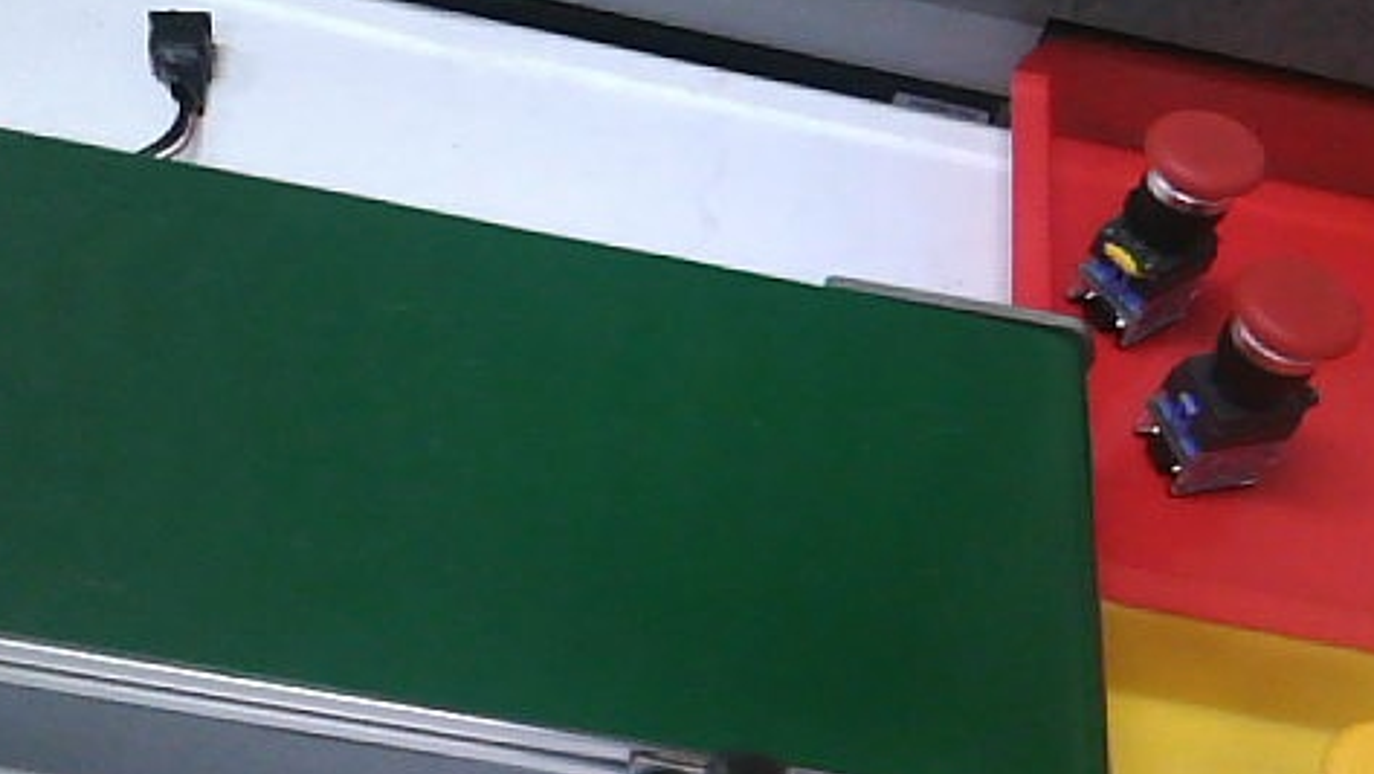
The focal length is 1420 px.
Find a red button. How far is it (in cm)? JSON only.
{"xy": [1207, 155], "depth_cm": 44.5}
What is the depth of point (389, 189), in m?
0.496
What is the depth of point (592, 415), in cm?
36.4
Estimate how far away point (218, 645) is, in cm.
31.2
